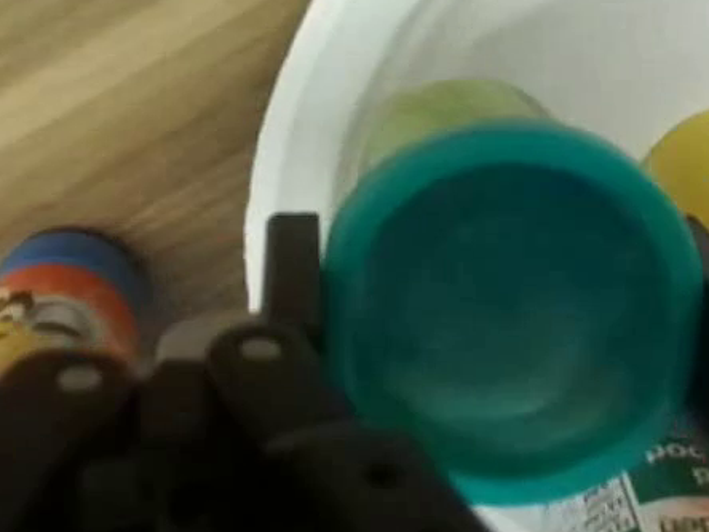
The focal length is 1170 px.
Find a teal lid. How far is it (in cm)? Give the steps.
Position in the image: (506, 310)
Endpoints: (361, 174), (667, 427)
Size in the image = sqrt((667 - 361)^2 + (427 - 174)^2) = 397 px
Physical size: about 5.1 cm
Distance from the camera = focal length * physical size / size in the image = 1170 * 5.1 / 397 = 15.0 cm
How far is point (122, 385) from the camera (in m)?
0.116
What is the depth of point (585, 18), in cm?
21.8
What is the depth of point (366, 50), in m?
0.205
